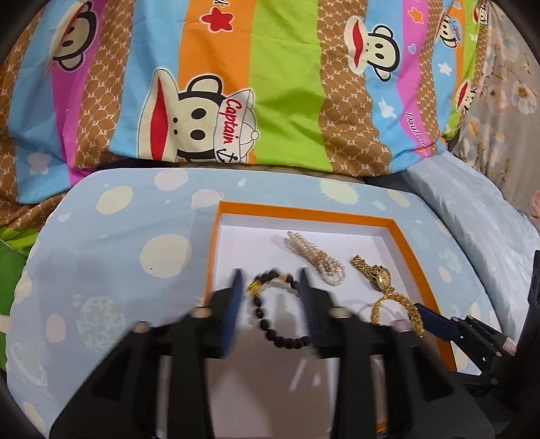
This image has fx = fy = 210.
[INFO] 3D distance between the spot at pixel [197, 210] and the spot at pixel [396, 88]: 23.5 inches
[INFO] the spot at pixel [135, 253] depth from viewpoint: 6.4 inches
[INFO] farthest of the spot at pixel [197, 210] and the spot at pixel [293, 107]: The spot at pixel [293, 107]
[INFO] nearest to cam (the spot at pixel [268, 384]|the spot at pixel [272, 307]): The spot at pixel [268, 384]
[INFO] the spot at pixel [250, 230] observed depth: 8.2 inches
